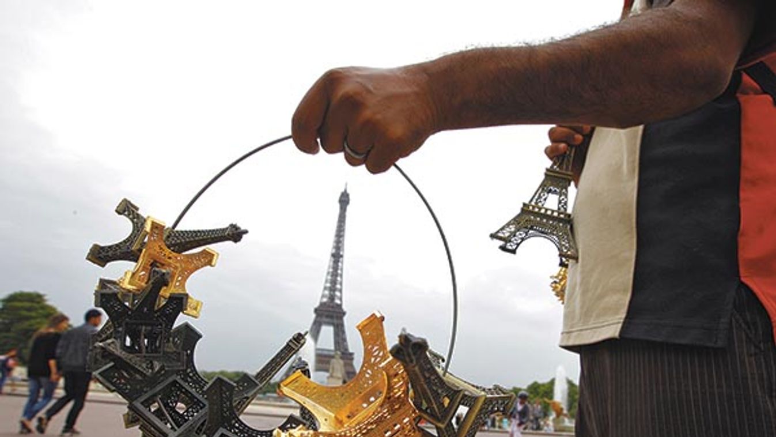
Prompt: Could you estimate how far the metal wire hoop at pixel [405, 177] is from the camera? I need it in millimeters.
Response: Approximately 636 millimeters.

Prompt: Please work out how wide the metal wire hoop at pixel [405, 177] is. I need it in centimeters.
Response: Approximately 17.0 centimeters.

